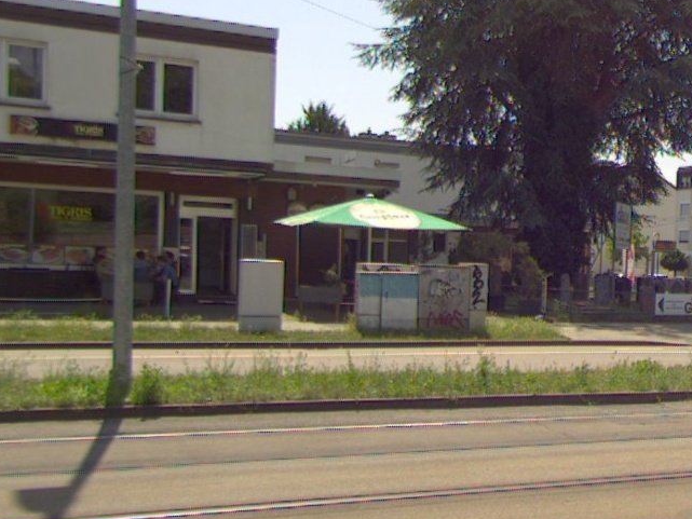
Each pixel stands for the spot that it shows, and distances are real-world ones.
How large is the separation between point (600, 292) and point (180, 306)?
15.0 meters

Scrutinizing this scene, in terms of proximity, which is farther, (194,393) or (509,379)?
(509,379)

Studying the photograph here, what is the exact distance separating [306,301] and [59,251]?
6022 mm

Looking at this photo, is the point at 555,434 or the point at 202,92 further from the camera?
the point at 202,92

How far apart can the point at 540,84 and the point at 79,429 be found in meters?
30.6

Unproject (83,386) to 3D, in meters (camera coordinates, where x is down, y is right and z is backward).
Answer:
(1.13, -2.27, -10.58)

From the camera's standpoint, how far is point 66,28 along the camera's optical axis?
27.3 m

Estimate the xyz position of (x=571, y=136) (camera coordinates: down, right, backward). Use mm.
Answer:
(-4230, 7921, -37294)

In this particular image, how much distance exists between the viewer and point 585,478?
24.3 feet

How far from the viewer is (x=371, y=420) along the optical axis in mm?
9949

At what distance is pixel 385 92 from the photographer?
39.7 meters

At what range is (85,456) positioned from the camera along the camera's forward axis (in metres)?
8.35

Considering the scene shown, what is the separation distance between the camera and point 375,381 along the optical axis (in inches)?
450

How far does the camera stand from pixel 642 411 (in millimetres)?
10551

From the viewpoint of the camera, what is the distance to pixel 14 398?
1034 cm

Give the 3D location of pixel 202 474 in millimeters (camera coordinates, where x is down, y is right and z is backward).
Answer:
(1392, -914, -7589)

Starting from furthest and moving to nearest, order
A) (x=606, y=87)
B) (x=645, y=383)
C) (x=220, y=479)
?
(x=606, y=87) > (x=645, y=383) > (x=220, y=479)

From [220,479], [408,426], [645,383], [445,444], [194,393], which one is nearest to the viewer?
[220,479]

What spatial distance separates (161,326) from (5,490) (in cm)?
1458

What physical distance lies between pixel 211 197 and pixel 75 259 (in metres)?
6.55

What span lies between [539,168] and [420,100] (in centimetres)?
475

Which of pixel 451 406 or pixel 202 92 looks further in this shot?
pixel 202 92

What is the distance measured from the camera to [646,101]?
34698mm
